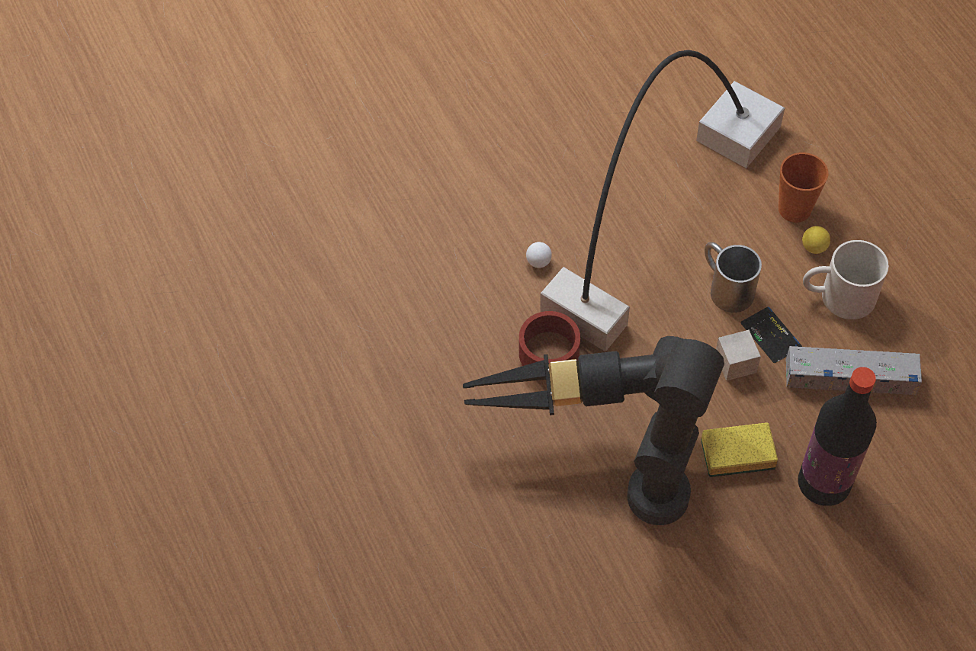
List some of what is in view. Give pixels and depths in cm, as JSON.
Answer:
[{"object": "sponge", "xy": [739, 450], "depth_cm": 224.4}]

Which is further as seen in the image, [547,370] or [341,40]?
[341,40]

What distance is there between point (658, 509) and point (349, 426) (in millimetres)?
468

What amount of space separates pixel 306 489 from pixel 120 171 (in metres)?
0.666

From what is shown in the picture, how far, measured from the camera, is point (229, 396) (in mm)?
2337

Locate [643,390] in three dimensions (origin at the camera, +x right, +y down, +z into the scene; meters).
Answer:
(0.217, 0.091, 2.185)

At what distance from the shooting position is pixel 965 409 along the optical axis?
7.559ft

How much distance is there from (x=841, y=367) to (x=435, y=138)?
0.763 meters

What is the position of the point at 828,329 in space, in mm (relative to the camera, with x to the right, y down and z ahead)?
(515, 6, 2380)

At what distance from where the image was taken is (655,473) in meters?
2.098

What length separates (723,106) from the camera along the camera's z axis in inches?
100.10

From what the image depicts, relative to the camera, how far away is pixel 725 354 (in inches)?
90.73

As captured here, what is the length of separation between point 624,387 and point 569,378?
7.7 cm

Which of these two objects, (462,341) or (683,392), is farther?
(462,341)

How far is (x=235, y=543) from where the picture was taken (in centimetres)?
221.3

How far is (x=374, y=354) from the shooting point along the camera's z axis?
237.0 centimetres

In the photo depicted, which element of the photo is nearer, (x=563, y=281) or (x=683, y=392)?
(x=683, y=392)

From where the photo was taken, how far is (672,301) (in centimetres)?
241.1
